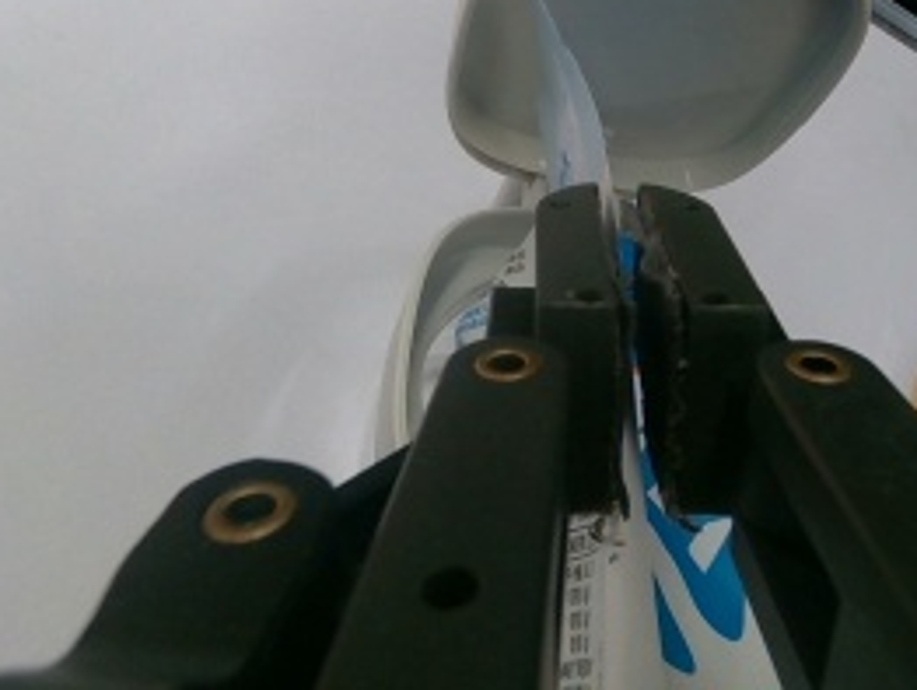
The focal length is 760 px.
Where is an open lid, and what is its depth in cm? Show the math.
Pixel: (666, 5)
Edges: (462, 1), (859, 42)
Apparent span = √((859 − 462)² + (42 − 1)²) = 399 px
Physical span ≈ 7.4 cm
Depth = focal length × physical span / apparent span = 760 × 7.4 / 399 = 14.1 cm
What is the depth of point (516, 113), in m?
0.167
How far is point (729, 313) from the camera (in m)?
0.084
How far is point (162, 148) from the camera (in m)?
0.265
